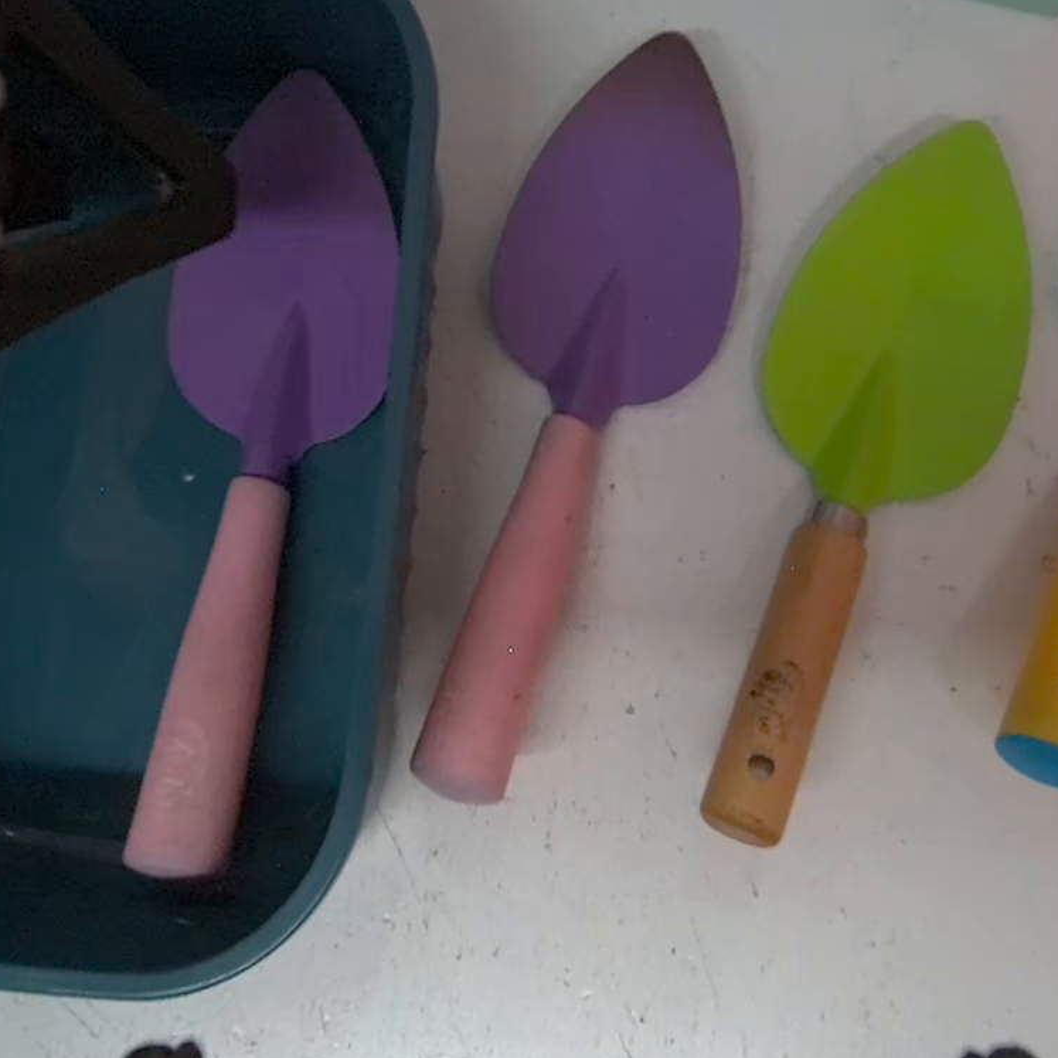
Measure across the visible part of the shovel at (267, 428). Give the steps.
Real size ~ 22.0 cm
Edge pixels: (214, 873), (311, 73)
Size in pixels = sqrt((311 - 214)**2 + (873 - 73)**2) = 806 px
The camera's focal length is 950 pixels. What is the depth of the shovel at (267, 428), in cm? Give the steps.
Distance = focal length * real size / size in pixels = 950 * 22.0 / 806 = 25.9 cm
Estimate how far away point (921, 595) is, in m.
0.280
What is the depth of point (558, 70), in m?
0.307
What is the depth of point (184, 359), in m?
0.293
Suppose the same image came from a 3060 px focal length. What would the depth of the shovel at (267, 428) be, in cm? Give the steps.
Distance = focal length * real size / size in pixels = 3060 * 22.0 / 806 = 83.5 cm
